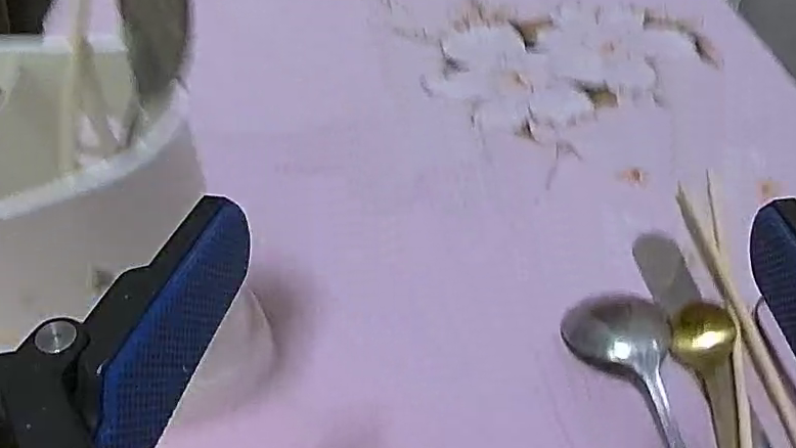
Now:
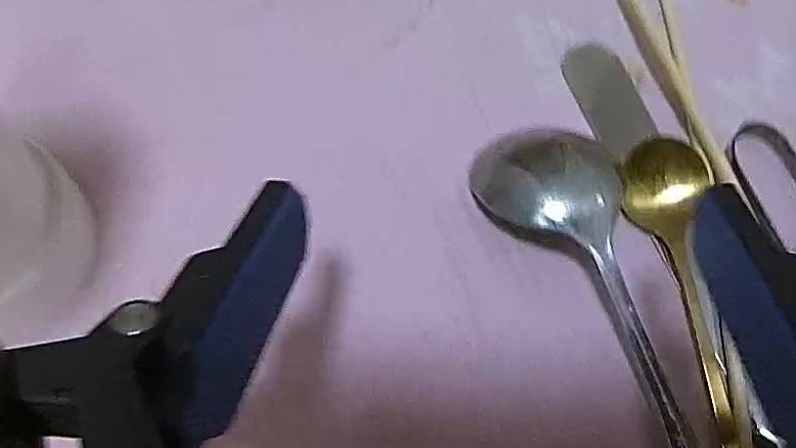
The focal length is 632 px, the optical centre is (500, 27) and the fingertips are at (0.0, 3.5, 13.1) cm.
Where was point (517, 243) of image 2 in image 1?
[592, 372]
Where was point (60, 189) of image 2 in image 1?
[257, 317]
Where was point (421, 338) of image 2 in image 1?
[520, 433]
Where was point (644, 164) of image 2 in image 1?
[688, 318]
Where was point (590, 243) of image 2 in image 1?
[645, 373]
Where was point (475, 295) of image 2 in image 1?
[561, 405]
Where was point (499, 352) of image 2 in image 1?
[576, 444]
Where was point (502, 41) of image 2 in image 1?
[589, 230]
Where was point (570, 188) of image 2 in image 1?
[633, 334]
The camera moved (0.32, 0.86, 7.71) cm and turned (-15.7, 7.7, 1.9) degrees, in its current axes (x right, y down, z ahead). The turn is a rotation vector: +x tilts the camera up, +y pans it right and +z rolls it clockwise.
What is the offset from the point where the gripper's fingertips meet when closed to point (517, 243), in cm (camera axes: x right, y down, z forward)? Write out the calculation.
Match in image 1: (592, 372)
Lens distortion: too large to triangulate
Estimated depth ≈ 16.7 cm
Right of the camera ≈ 0.5 cm
Down from the camera ≈ 6.0 cm
From the fingertips = (right, down, depth) - fingertips = (0.5, 6.0, 16.7) - (0.0, 3.5, 13.1) = (0.5, 2.5, 3.6) cm
Between the fingers? no
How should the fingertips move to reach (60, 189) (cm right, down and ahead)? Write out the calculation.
Match in image 1: (257, 317)
Lens distortion: too large to triangulate
Estimated depth ≈ 13.8 cm
Right of the camera ≈ -12.0 cm
Down from the camera ≈ 4.5 cm
From the fingertips = (right, down, depth) - fingertips = (-12.0, 4.5, 13.8) - (0.0, 3.5, 13.1) = (-12.0, 1.0, 0.7) cm
Between the fingers? no
